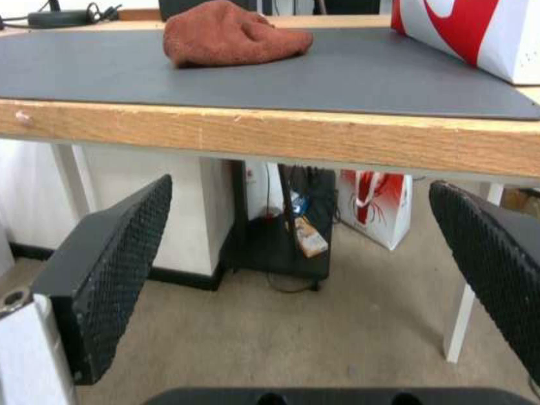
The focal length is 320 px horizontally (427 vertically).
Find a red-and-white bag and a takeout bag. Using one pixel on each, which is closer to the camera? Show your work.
Red-and-white bag: pixel (375, 204), depth ≈ 130.1 cm
Takeout bag: pixel (498, 5), depth ≈ 24.1 cm
Comparison: 24.1 < 130.1
Closer: takeout bag
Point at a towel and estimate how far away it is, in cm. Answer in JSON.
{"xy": [230, 36], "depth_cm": 32.9}
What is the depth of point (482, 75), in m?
0.259
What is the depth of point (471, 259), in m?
0.103
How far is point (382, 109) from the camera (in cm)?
20.4
